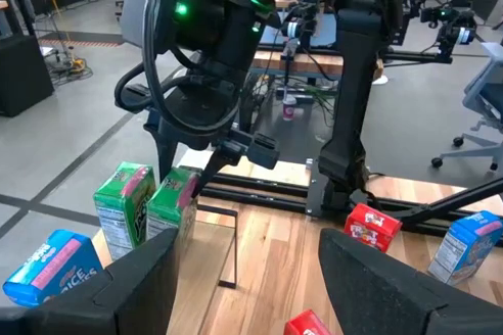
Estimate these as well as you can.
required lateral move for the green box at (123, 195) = left
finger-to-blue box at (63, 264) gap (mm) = 246
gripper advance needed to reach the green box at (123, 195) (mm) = 245
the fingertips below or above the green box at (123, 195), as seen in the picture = below
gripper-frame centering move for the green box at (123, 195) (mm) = left: 123 and down: 79
